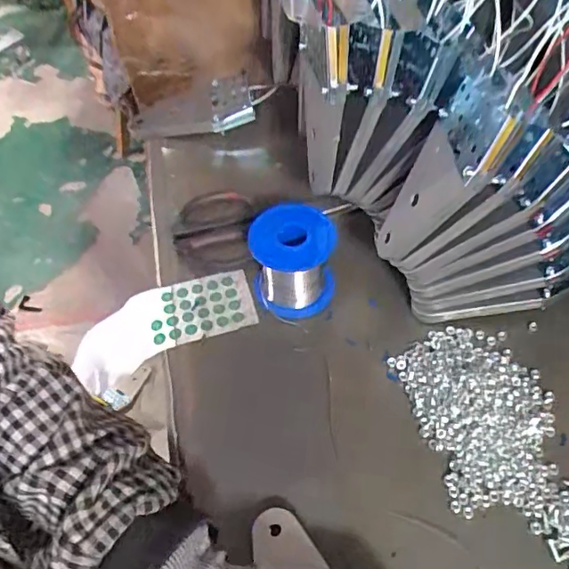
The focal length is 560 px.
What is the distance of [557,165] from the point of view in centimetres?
35.0

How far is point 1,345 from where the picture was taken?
35.4 cm

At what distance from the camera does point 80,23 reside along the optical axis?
1549 mm

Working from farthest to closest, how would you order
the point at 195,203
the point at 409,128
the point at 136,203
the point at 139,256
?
the point at 136,203 → the point at 139,256 → the point at 195,203 → the point at 409,128

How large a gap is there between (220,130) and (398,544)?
43.1 centimetres

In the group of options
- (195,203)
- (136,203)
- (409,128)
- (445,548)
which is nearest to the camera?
(445,548)

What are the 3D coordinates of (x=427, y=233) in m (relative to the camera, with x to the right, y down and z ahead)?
(0.096, -0.034, 0.374)

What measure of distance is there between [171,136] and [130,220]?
121.7 cm

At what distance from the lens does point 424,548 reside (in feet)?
1.124

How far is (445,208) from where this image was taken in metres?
0.354

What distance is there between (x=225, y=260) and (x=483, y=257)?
0.718 ft

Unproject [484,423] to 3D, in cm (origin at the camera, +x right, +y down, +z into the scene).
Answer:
(14.0, 9.7, 37.9)

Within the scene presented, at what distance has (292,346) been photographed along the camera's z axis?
0.444 metres

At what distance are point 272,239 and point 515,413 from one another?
0.712 feet

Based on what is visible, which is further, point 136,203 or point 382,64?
point 136,203

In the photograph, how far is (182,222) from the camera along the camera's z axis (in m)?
0.514

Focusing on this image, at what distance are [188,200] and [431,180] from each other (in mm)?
260

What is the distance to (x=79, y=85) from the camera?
2.418 metres

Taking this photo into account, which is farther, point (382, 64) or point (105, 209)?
point (105, 209)

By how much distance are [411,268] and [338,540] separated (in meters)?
0.192

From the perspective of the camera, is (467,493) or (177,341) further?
(177,341)

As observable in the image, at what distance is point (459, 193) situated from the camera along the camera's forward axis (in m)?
0.337

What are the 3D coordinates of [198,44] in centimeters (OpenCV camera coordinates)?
(-9.2, -25.5, 62.8)
